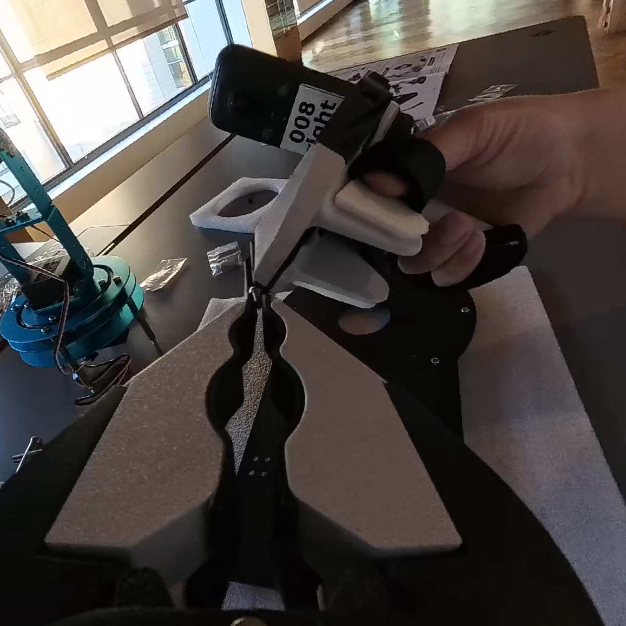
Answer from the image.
### Is it the case that pixel (57, 305) lies farther from the camera than pixel (66, 215)? (Y/N)
N.

### closer one? pixel (602, 257) / pixel (314, 546)
pixel (314, 546)

### Which of these two is further from the camera: pixel (549, 5), pixel (327, 415)?
pixel (549, 5)

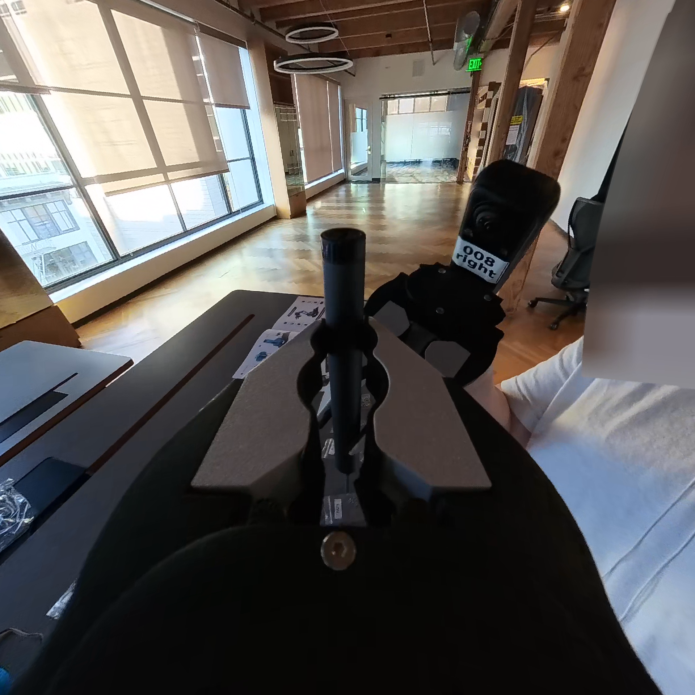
### Is it the case that pixel (375, 477) lies farther from the camera than pixel (352, 318)? (Y/N)
N.

### closer one? pixel (63, 37) / pixel (199, 525)
pixel (199, 525)

### Which of these two is further from the camera: pixel (200, 57), pixel (66, 127)?
pixel (200, 57)

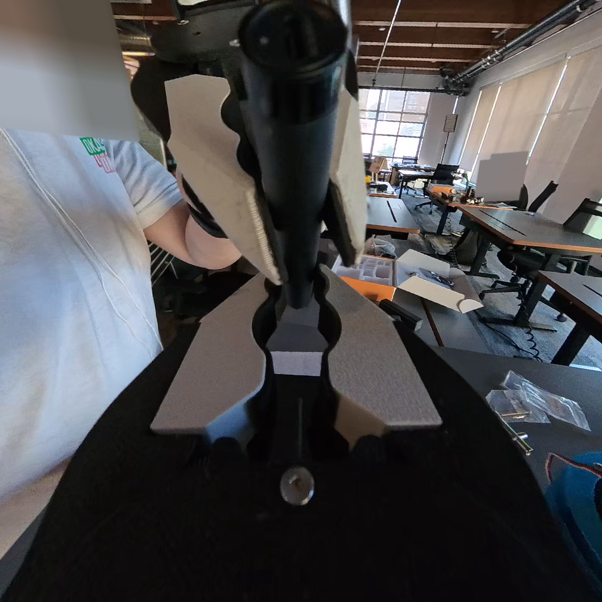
### Is it the case that pixel (328, 207) lies farther from the camera than pixel (515, 335)? (Y/N)
N.

### closer one? pixel (538, 172) / pixel (421, 570)
pixel (421, 570)

### Which of these two is further from the camera: pixel (229, 436), pixel (26, 403)?
pixel (26, 403)

